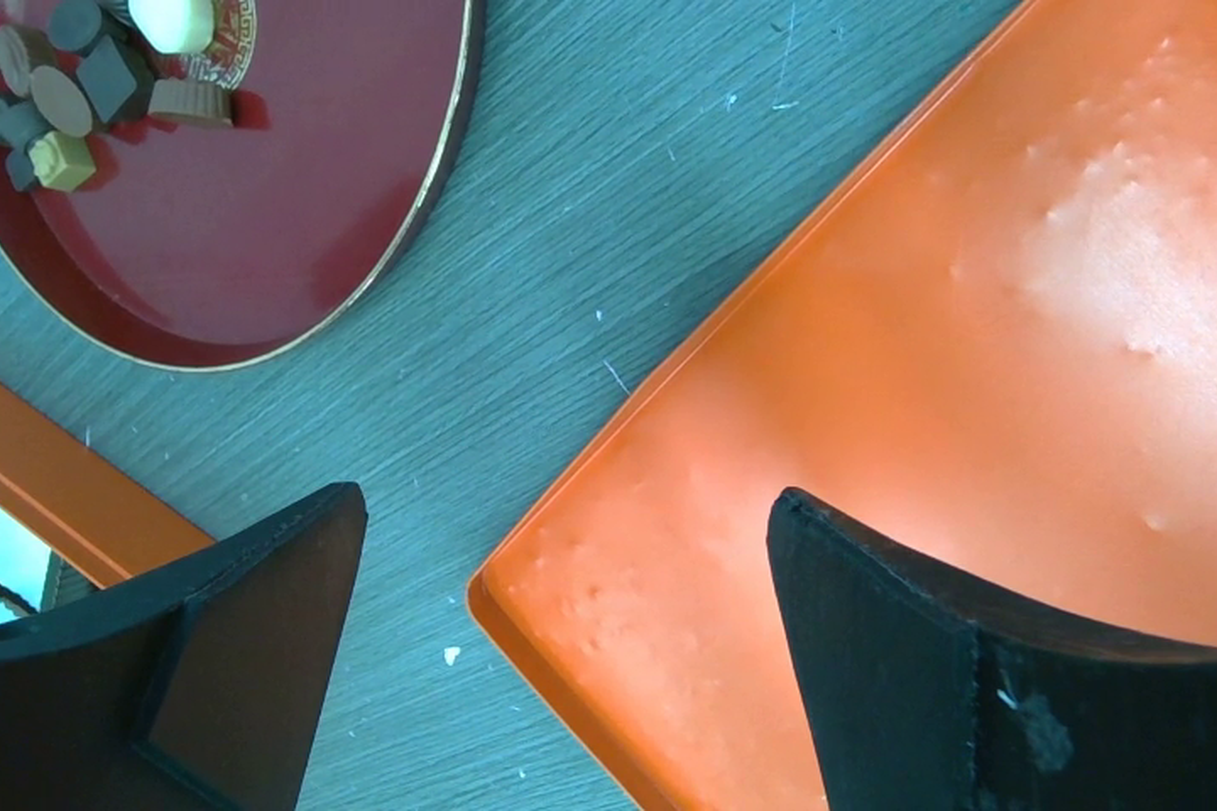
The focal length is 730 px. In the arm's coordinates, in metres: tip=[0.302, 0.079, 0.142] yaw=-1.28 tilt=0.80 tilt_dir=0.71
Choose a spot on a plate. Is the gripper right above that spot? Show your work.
Plate: pixel (232, 228)
Spot straight below the gripper: (703, 412)
Gap right in the image ~ -0.215 m
Gap up in the image ~ 0.074 m
Image right, in the arm's axes = (cos(yaw), sin(yaw)) = (cos(-1.28), sin(-1.28)) = (0.287, -0.958)
Image up, in the arm's axes = (-sin(yaw), cos(yaw)) = (0.958, 0.287)
Move = gap right * image right + gap up * image up = -0.215 * (0.287, -0.958) + 0.074 * (0.958, 0.287) = (0.009, 0.227) m
Target = tip + move = (0.302, 0.079) + (0.009, 0.227) = (0.311, 0.306) m
Length of the move = sqrt(0.009**2 + 0.227**2) = 0.227 m
Lined up (within 0.02 m)? 0.227 >= 0.02, so no
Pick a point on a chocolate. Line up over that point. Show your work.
Chocolate: pixel (186, 102)
Spot straight below the gripper: (703, 412)
Gap right in the image ~ -0.209 m
Gap up in the image ~ 0.122 m
Image right, in the arm's axes = (cos(yaw), sin(yaw)) = (cos(-1.28), sin(-1.28)) = (0.287, -0.958)
Image up, in the arm's axes = (-sin(yaw), cos(yaw)) = (0.958, 0.287)
Move = gap right * image right + gap up * image up = -0.209 * (0.287, -0.958) + 0.122 * (0.958, 0.287) = (0.057, 0.235) m
Target = tip + move = (0.302, 0.079) + (0.057, 0.235) = (0.359, 0.314) m
Length of the move = sqrt(0.057**2 + 0.235**2) = 0.242 m
Lined up before moving (within 0.02 m)? 0.242 >= 0.02, so no
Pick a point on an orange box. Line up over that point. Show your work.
Orange box: pixel (998, 359)
Spot straight below the gripper: (703, 412)
Gap right in the image ~ 0.094 m
Gap up in the image ~ 0.022 m
Image right, in the arm's axes = (cos(yaw), sin(yaw)) = (cos(-1.28), sin(-1.28)) = (0.287, -0.958)
Image up, in the arm's axes = (-sin(yaw), cos(yaw)) = (0.958, 0.287)
Move = gap right * image right + gap up * image up = 0.094 * (0.287, -0.958) + 0.022 * (0.958, 0.287) = (0.048, -0.084) m
Target = tip + move = (0.302, 0.079) + (0.048, -0.084) = (0.350, -0.005) m
Length of the move = sqrt(0.048**2 + (-0.084)**2) = 0.097 m
Lined up before moving (within 0.02 m)? 0.097 >= 0.02, so no
